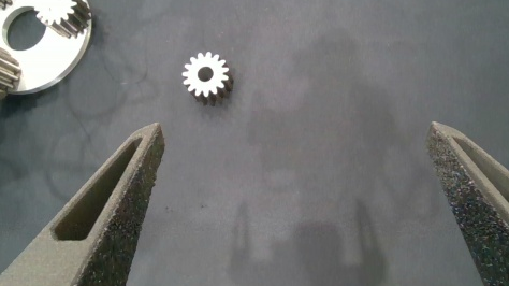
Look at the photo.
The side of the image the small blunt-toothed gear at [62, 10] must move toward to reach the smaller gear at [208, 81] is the right.
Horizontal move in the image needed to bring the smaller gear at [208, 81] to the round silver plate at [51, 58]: left.
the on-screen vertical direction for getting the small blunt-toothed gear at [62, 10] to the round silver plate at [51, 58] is down
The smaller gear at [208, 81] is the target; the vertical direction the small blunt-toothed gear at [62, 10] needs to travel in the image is down.
